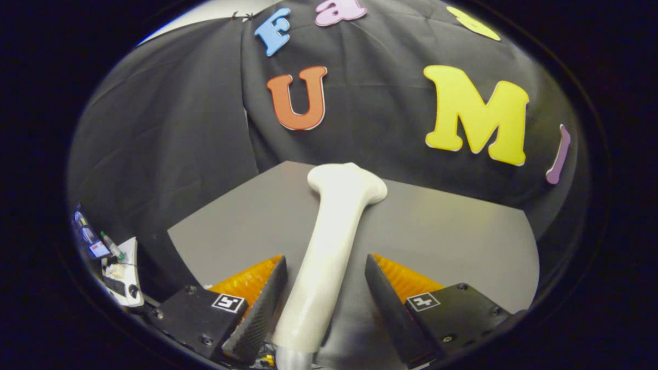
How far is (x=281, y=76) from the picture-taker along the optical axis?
577mm

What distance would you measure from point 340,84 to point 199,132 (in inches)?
25.56

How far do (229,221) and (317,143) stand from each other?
0.53 metres

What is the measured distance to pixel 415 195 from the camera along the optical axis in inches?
10.04

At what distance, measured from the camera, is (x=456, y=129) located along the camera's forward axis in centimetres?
38.3

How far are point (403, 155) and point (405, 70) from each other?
324 millimetres

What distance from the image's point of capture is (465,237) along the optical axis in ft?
0.52

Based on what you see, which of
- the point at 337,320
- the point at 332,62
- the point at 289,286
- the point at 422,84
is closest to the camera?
the point at 337,320

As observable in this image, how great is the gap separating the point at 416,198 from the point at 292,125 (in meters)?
0.60

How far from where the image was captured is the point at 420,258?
0.479 ft

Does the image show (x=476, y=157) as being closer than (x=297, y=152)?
Yes

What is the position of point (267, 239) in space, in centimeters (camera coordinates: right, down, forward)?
(-7.2, 7.2, 18.7)

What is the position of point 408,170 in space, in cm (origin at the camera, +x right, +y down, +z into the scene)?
(27.0, -5.7, 55.3)

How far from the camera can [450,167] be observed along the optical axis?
0.46 m

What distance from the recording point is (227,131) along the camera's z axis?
28.07 inches

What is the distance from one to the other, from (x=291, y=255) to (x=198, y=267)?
4.67 inches

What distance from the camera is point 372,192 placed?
22.3 centimetres

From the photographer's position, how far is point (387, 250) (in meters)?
0.16

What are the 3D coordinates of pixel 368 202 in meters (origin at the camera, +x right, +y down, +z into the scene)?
(0.051, 0.026, 0.222)

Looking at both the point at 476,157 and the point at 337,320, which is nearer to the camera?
the point at 337,320

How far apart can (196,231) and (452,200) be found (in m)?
0.40

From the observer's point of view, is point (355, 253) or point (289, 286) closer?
point (289, 286)

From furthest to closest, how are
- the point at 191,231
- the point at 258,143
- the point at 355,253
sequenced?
the point at 258,143 > the point at 191,231 > the point at 355,253
